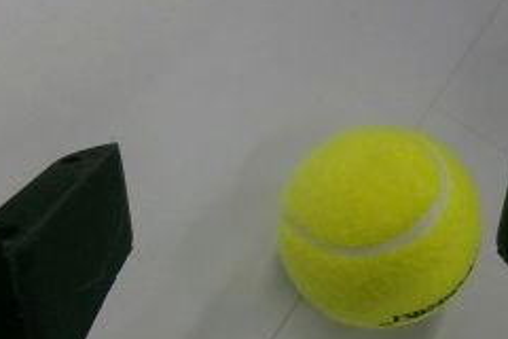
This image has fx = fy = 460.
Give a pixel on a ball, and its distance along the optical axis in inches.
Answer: (379, 227), 4.9 inches
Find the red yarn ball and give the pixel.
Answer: I'd need a view that shows the red yarn ball, and this one doesn't.
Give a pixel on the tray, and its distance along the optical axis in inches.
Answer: I can't find the tray in this picture.
